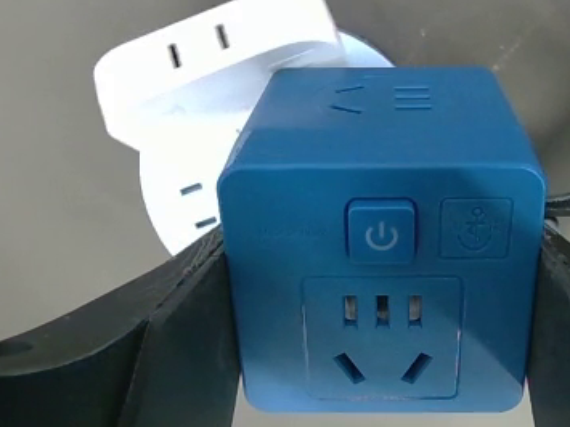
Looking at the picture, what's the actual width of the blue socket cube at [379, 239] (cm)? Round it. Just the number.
6

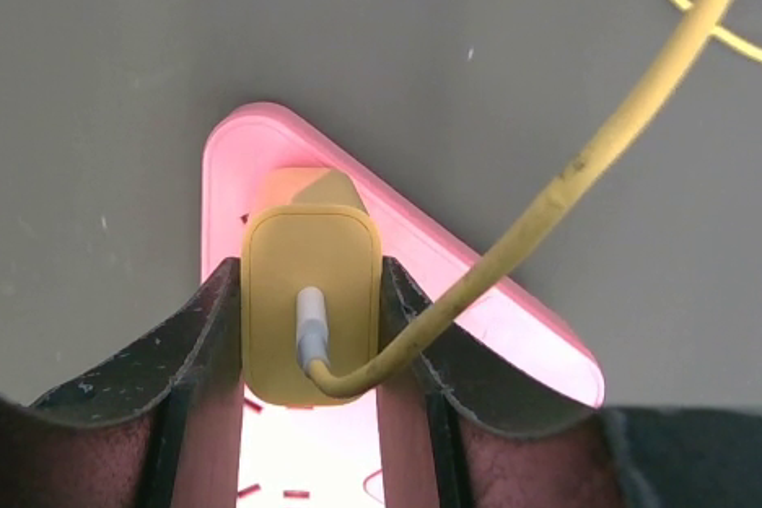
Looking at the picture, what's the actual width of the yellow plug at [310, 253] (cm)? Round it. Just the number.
3

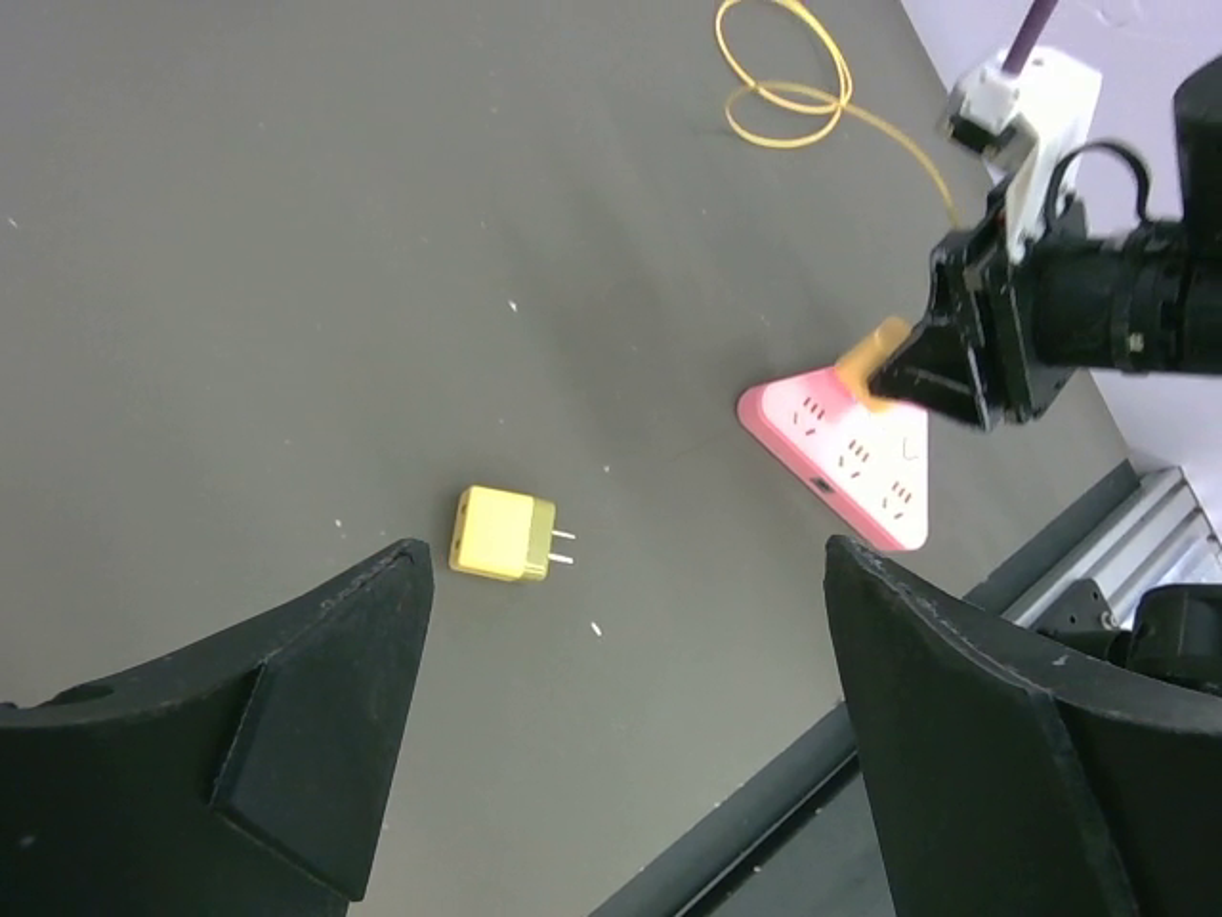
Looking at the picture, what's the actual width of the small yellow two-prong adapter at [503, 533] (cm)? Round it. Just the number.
5

